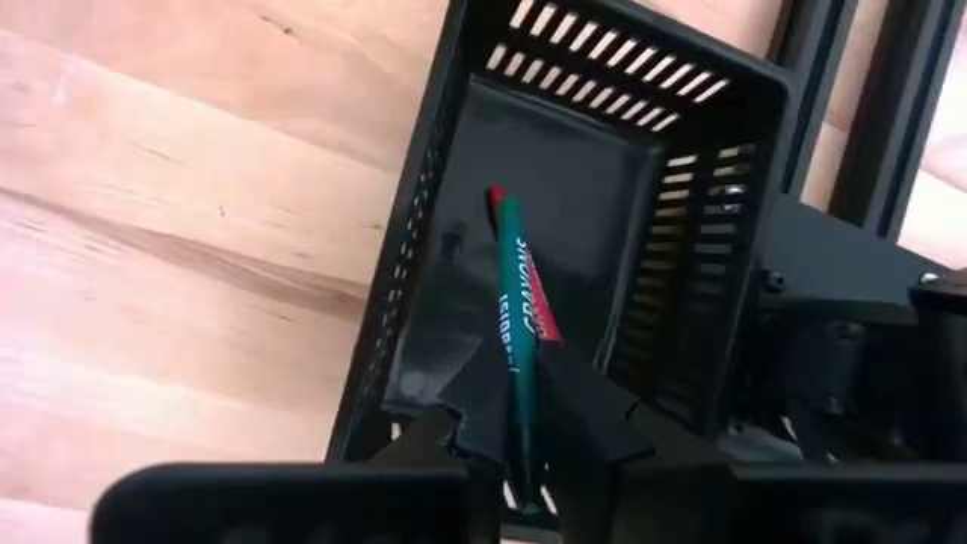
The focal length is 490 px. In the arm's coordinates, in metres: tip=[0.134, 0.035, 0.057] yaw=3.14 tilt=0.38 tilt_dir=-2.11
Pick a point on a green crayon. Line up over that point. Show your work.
Green crayon: at (517, 327)
Going straight down, the gripper lands at: (468, 318)
Offset right in the image: about -0.003 m
Offset up in the image: about 0.008 m
Image right, in the arm's axes = (cos(yaw), sin(yaw)) = (cos(3.14), sin(3.14)) = (-1.000, 0.002)
Image up, in the arm's axes = (-sin(yaw), cos(yaw)) = (-0.002, -1.000)
Move = offset right * image right + offset up * image up = -0.003 * (-1.000, 0.002) + 0.008 * (-0.002, -1.000) = (0.003, -0.008) m
New position = tip + move = (0.134, 0.035) + (0.003, -0.008) = (0.137, 0.027) m
Length of the move = sqrt(0.003^2 + (-0.008)^2) = 0.009 m
Lined up before moving (within 0.02 m)? 0.009 < 0.02, so yes
